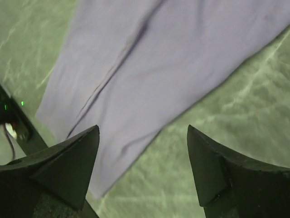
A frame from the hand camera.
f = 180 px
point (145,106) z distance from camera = 0.252m
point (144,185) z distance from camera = 0.299m
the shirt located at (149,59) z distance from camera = 0.227m
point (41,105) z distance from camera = 0.405m
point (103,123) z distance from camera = 0.308m
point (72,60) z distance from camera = 0.305m
